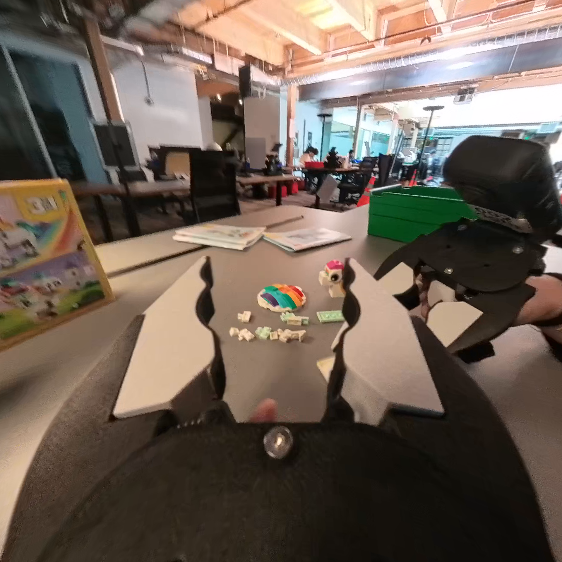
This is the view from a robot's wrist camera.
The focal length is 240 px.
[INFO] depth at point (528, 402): 18.6 cm
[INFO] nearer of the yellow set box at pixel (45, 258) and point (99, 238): the yellow set box at pixel (45, 258)
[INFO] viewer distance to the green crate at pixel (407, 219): 50.6 cm
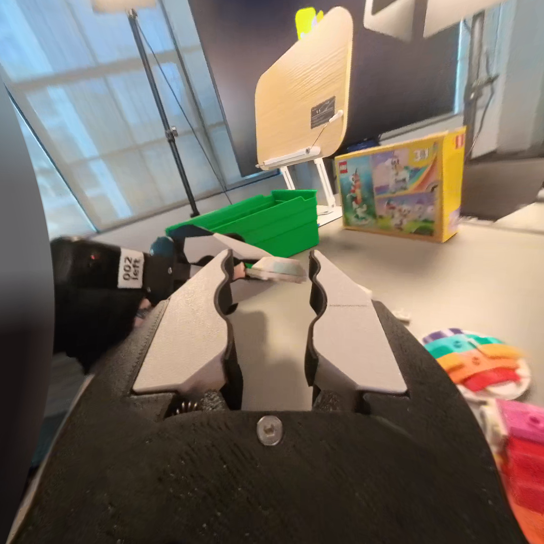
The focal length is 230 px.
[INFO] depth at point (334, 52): 42.3 cm
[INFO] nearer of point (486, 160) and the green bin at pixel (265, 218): the green bin at pixel (265, 218)
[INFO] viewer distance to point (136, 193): 255.9 cm
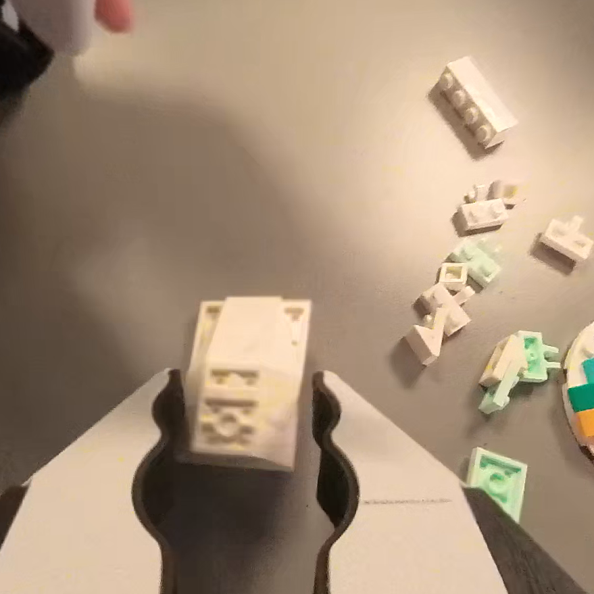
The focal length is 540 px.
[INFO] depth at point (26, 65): 18.3 cm
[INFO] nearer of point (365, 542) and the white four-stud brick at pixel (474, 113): point (365, 542)
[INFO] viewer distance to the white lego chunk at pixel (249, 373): 14.6 cm
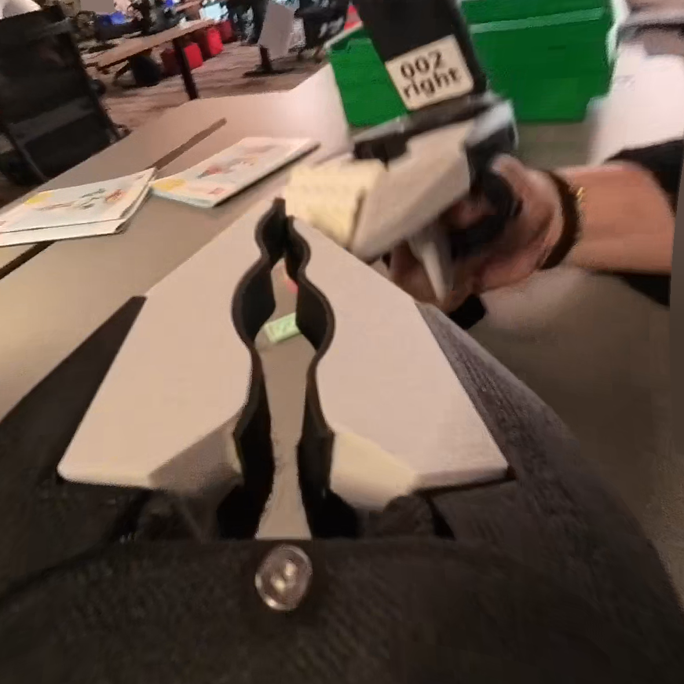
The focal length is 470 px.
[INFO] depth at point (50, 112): 177.5 cm
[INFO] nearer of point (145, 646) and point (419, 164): point (145, 646)
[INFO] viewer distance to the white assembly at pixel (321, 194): 15.4 cm
